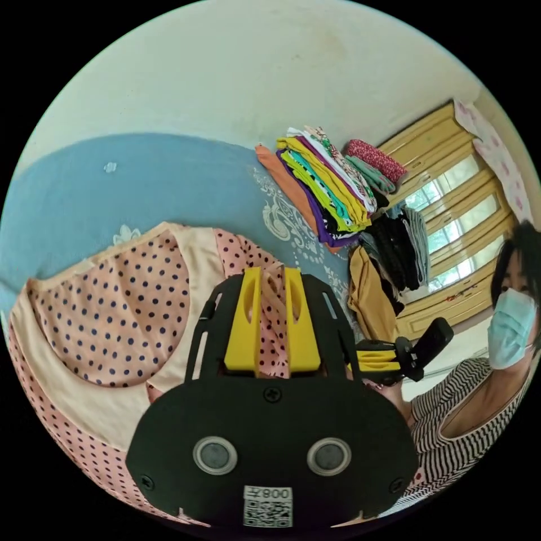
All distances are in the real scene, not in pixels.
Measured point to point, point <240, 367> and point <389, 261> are 105.2 cm apart.
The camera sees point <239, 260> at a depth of 25.2 cm.
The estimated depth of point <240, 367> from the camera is 6.1 cm.
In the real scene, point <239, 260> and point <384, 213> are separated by 99.7 cm, point to point.
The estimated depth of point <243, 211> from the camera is 34.7 cm.
